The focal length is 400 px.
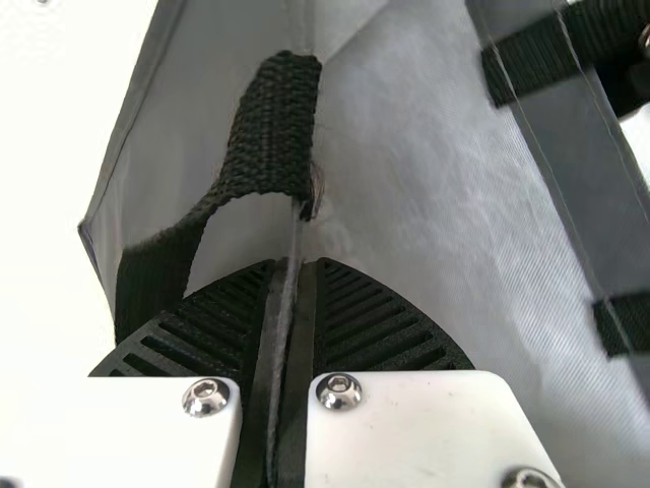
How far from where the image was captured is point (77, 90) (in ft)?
1.498

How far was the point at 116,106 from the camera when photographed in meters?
0.475

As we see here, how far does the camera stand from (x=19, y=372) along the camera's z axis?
35.6 centimetres

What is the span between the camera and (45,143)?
0.423m

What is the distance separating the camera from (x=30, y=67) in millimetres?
439

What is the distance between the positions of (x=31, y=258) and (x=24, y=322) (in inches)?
2.44

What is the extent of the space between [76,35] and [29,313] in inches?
13.14

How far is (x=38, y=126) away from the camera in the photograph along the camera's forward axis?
42.5cm

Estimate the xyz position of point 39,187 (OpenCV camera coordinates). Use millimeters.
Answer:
(-296, -58, 408)

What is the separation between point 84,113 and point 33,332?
24.7 centimetres

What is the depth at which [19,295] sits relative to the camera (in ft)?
1.225

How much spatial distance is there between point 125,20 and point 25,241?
242 millimetres

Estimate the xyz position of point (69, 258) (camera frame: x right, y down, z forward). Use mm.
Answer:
(-261, 16, 403)

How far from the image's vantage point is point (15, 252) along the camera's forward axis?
15.03 inches

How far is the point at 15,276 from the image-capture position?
376 millimetres

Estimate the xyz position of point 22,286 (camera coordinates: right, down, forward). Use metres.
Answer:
(-0.289, 0.041, 0.377)

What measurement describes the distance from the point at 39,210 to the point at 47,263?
5.6 cm
